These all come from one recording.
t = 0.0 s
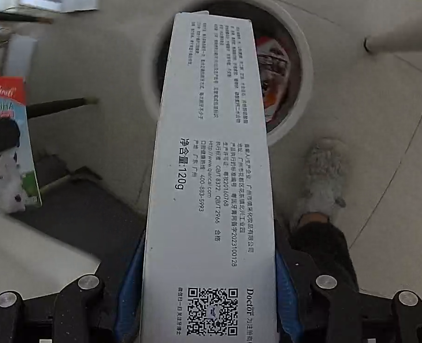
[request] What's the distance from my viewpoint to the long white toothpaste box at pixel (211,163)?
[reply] The depth at the long white toothpaste box at pixel (211,163) is 10.8 cm.
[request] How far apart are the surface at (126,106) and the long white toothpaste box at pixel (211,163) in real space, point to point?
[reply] Measured in 3D, the distance from the surface at (126,106) to the long white toothpaste box at pixel (211,163) is 65.8 cm.
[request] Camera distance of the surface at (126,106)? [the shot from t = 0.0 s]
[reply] The surface at (126,106) sits 70.6 cm from the camera.
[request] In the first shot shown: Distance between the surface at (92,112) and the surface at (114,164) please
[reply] The direct distance between the surface at (92,112) and the surface at (114,164) works out to 16.0 cm.
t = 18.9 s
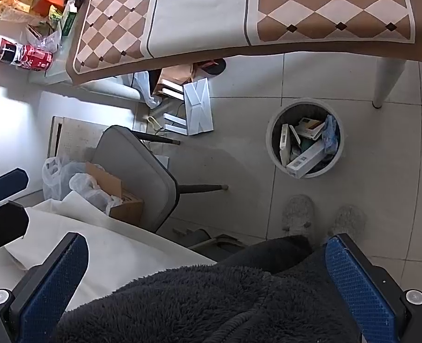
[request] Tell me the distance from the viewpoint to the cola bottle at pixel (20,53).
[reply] Measured from the camera, the cola bottle at pixel (20,53) is 72.7 cm away.
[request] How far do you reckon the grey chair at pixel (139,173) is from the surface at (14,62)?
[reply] A string stretched from the grey chair at pixel (139,173) to the surface at (14,62) would measure 58.0 cm.
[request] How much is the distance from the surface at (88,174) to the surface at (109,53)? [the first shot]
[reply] Straight-line distance, the surface at (88,174) to the surface at (109,53): 34.2 cm.
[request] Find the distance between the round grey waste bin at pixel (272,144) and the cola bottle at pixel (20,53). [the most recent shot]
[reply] Measured in 3D, the distance from the round grey waste bin at pixel (272,144) to the cola bottle at pixel (20,53) is 89.8 cm.
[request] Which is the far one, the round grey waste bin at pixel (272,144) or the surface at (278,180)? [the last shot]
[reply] Comparing the surface at (278,180) and the round grey waste bin at pixel (272,144), the more distant object is the surface at (278,180).
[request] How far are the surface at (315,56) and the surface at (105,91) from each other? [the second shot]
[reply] Measured in 3D, the distance from the surface at (315,56) to the surface at (105,91) is 91.3 cm.
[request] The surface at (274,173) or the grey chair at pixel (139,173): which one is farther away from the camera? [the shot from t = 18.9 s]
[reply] Comparing the surface at (274,173) with the grey chair at pixel (139,173), the object at greater depth is the surface at (274,173).
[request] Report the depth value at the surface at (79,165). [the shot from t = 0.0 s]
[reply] From where the picture was taken, the surface at (79,165) is about 80.5 cm away.
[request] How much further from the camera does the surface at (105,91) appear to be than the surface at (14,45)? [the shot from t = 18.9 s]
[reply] Along the optical axis, the surface at (105,91) is offset behind the surface at (14,45) by 46.6 cm.
